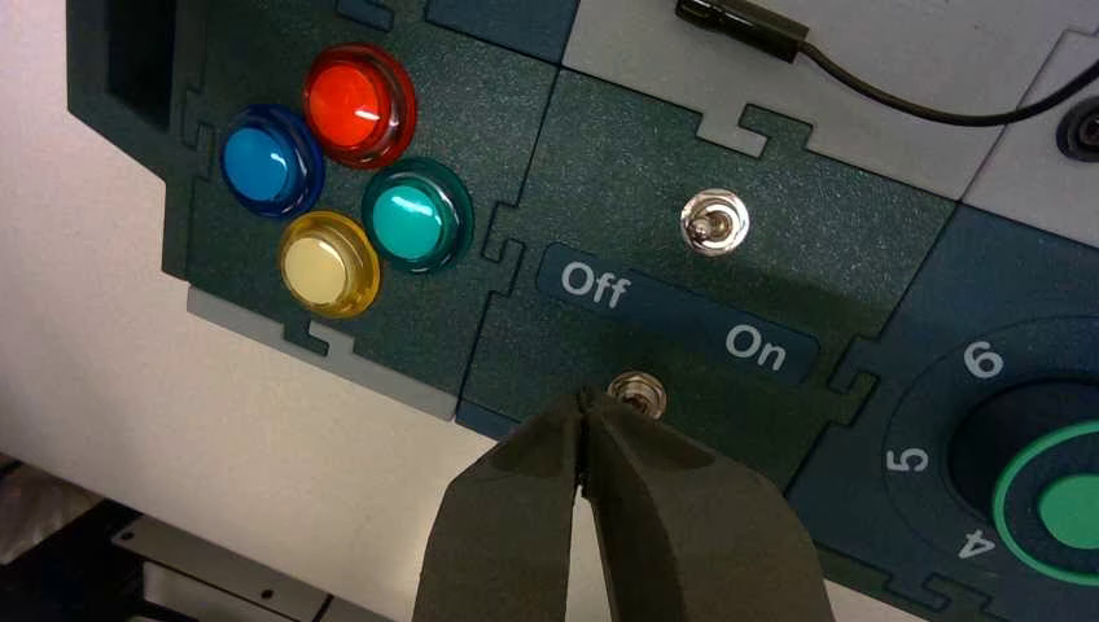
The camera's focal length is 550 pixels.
What is the depth value of the top switch in centimeters? Roughly is fine. Format: JSON
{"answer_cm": 14}
